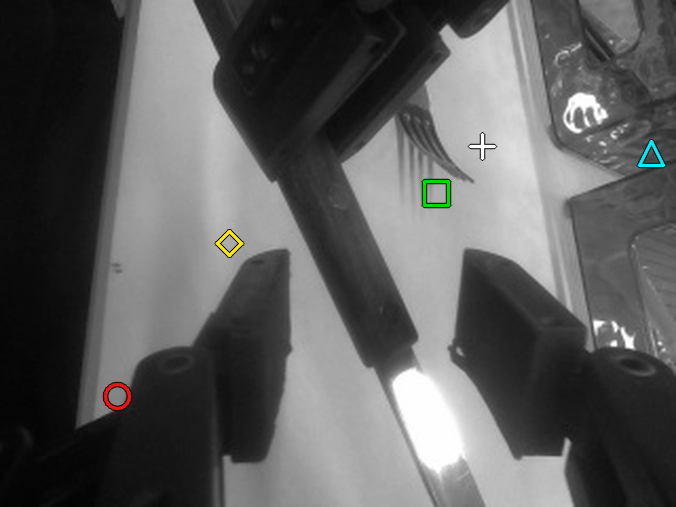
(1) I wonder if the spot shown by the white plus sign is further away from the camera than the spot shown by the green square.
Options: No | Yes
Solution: Yes
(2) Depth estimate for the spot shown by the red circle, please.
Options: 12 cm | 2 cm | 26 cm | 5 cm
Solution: 12 cm
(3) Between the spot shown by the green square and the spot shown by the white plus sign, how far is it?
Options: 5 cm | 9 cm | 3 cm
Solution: 5 cm
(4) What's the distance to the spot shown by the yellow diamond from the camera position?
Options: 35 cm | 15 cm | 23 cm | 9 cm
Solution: 15 cm
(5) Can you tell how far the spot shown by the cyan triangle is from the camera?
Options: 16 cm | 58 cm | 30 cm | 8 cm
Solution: 30 cm
